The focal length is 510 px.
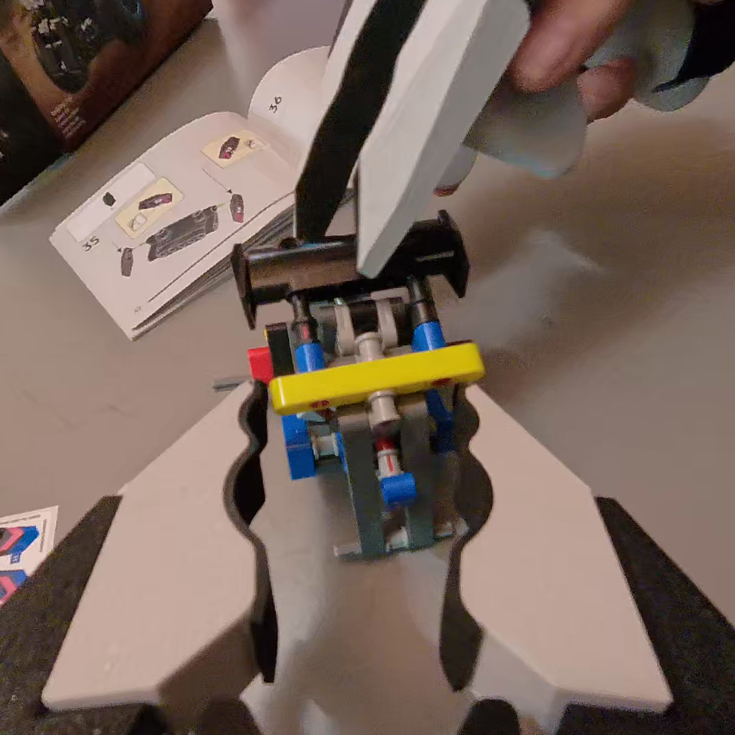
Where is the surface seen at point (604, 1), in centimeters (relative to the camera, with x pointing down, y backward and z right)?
(-8.2, -13.4, 5.5)

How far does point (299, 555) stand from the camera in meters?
0.165

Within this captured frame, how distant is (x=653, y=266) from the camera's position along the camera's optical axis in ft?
0.741

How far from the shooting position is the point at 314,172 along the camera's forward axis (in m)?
0.169

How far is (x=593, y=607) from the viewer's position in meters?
0.069

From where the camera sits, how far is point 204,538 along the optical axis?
0.080m

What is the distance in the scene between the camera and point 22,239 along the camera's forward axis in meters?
0.295

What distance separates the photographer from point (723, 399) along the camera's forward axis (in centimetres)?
18.3

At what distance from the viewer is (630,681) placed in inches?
2.31

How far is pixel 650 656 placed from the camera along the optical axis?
62 mm

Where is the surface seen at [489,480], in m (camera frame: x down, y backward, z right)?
(0.023, -0.095, 0.023)

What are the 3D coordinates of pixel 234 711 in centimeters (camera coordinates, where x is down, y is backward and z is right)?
(4.1, -5.4, -1.6)
